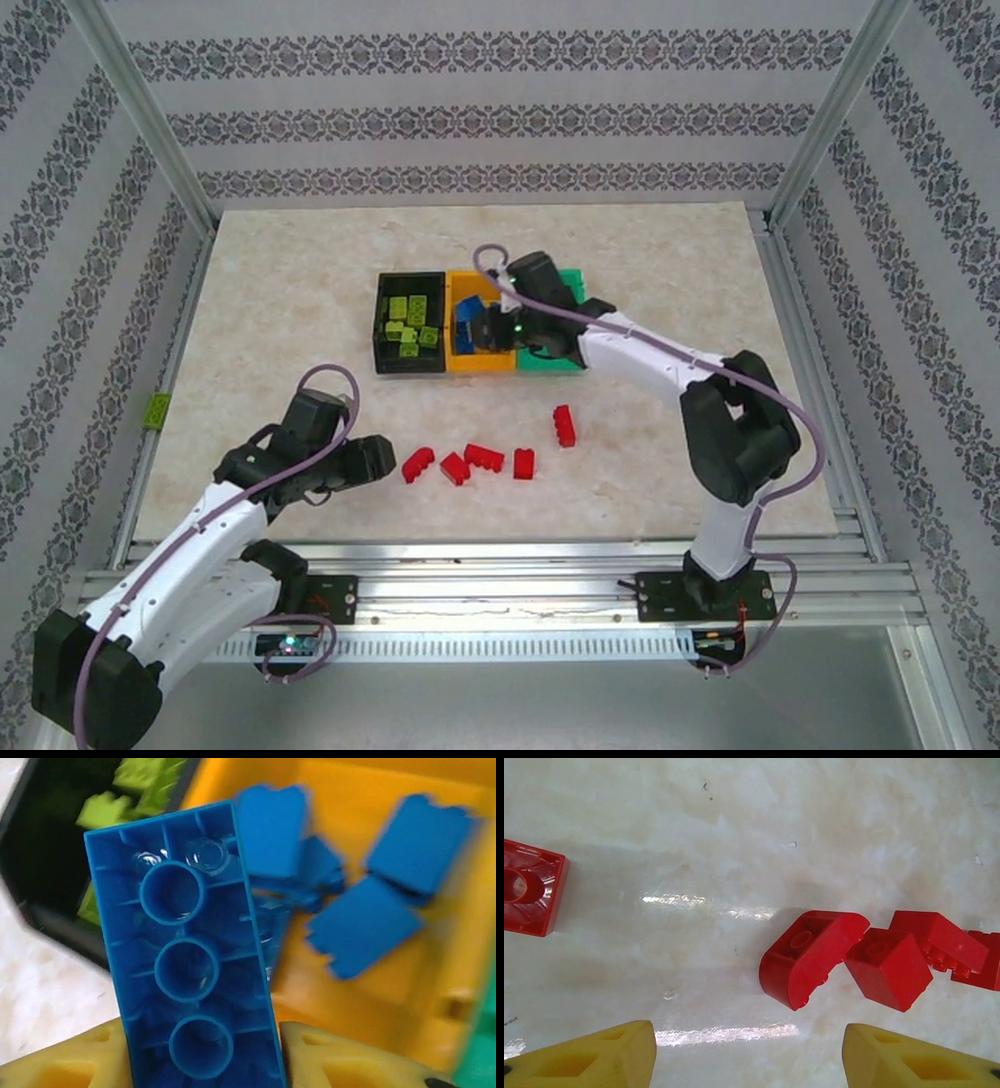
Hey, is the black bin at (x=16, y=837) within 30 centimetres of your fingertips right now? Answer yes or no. yes
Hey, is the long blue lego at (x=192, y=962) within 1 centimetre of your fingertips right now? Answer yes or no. no
